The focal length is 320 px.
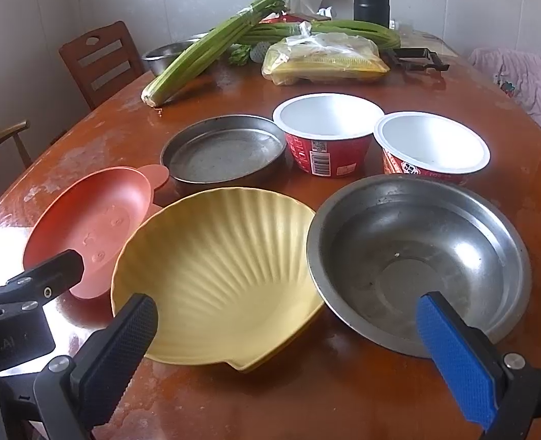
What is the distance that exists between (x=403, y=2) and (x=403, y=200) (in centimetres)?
119.0

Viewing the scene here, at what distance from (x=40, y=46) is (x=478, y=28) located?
6.112 feet

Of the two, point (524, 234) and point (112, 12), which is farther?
point (112, 12)

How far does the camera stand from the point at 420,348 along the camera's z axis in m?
0.123

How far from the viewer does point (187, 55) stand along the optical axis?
0.484 m

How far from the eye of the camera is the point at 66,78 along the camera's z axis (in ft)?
3.652

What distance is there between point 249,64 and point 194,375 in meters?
0.623

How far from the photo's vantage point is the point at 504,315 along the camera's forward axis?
0.128m

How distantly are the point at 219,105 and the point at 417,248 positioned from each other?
370 millimetres

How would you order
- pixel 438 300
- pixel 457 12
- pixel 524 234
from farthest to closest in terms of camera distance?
1. pixel 457 12
2. pixel 524 234
3. pixel 438 300

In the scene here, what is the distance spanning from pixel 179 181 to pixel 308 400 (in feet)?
0.706

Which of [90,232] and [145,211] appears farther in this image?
[90,232]

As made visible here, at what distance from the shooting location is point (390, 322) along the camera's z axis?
0.178 metres

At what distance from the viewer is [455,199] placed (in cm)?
20.4

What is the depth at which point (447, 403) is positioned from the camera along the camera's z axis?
5.40 inches

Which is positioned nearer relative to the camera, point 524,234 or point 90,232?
point 524,234

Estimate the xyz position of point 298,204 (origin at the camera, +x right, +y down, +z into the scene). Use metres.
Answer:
(0.021, -0.011, 0.233)

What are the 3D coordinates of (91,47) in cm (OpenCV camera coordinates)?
(-73.7, -67.9, 98.0)

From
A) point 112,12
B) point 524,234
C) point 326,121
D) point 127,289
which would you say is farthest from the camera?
point 112,12

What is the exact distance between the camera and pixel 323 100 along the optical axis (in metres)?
0.327

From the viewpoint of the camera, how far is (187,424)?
0.486 ft

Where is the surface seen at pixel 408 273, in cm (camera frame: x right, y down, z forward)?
(9.7, 3.9, 20.5)

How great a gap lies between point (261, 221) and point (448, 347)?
17.5 centimetres
